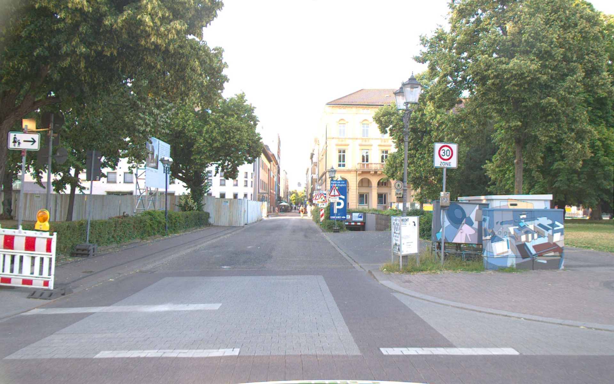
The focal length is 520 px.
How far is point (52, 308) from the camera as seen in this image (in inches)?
335

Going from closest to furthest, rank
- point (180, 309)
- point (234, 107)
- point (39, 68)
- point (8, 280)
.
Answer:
point (180, 309) → point (8, 280) → point (39, 68) → point (234, 107)

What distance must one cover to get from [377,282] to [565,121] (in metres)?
16.6

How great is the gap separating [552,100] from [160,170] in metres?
20.4

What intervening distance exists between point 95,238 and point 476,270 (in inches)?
477

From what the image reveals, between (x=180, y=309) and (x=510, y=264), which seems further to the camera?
(x=510, y=264)

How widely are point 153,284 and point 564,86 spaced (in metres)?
19.0

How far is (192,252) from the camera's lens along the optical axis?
19266mm

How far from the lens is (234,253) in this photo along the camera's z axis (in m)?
18.3

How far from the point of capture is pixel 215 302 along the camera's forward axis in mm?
8495

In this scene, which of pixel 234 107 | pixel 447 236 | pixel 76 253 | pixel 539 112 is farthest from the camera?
pixel 234 107

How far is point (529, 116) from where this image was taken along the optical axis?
25.0 meters

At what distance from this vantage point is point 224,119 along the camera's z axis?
3667cm

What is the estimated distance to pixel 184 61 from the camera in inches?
479

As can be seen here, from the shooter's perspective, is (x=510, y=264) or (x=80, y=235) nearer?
(x=510, y=264)

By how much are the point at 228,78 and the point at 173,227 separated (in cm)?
1393

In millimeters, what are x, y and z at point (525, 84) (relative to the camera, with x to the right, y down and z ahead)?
(9021, -4189, 21845)

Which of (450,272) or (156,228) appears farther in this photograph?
(156,228)

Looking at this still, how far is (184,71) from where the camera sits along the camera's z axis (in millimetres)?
12616

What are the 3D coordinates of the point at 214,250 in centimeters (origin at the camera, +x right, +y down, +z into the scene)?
(-374, 225, 1980)

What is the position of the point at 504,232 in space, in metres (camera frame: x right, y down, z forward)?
(4.50, 0.97, 12.05)

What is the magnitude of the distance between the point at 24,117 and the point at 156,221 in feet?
37.6

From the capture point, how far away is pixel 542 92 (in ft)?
76.2
